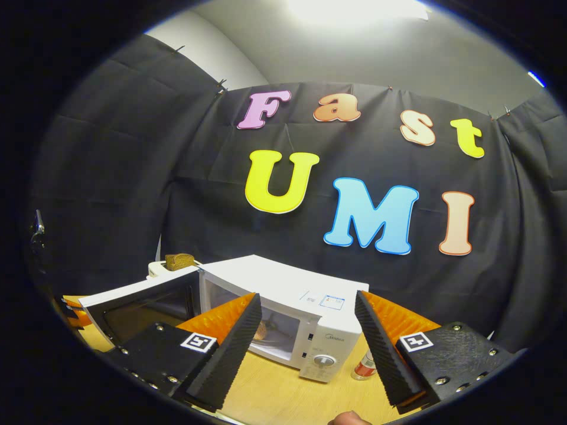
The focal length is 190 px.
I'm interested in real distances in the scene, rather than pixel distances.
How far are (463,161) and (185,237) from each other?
145.1 cm

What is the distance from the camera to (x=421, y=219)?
568 mm

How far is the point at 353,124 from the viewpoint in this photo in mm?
721

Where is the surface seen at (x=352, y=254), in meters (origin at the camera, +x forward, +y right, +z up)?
(0.664, 0.258, -0.180)

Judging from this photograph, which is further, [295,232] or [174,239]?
[174,239]

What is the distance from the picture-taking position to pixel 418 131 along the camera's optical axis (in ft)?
1.976

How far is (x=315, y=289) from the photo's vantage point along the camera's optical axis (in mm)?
413

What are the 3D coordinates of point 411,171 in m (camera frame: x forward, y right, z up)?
(0.604, 0.495, 0.190)

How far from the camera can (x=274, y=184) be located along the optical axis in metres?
0.817

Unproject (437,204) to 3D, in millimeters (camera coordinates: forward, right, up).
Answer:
(543, 581, 39)

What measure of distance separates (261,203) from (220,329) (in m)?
0.748

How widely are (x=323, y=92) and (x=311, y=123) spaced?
266 mm

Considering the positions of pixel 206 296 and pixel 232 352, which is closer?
pixel 232 352

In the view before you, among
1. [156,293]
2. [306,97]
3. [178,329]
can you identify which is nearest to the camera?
[178,329]

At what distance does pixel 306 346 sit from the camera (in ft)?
0.899

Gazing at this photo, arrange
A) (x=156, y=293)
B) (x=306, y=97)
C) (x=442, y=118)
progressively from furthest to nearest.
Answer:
(x=306, y=97) > (x=442, y=118) > (x=156, y=293)

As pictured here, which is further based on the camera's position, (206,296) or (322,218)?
(322,218)

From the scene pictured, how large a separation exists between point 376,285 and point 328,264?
215mm

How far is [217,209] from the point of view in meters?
0.914

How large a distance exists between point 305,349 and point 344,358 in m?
0.078

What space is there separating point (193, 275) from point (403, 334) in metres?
0.468

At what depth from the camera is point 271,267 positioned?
53.8 cm

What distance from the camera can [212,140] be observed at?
98.7 cm
